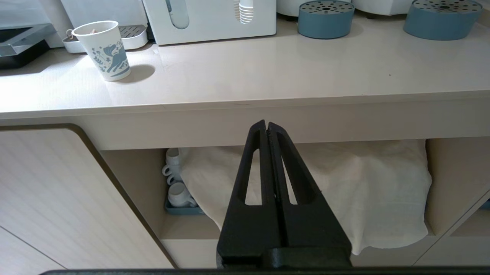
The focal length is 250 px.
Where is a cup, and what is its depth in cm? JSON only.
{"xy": [97, 34], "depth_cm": 41.0}
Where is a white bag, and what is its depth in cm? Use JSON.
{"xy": [371, 176], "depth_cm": 65.5}
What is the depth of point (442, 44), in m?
0.483
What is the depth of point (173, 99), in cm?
41.2
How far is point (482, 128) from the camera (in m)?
0.422
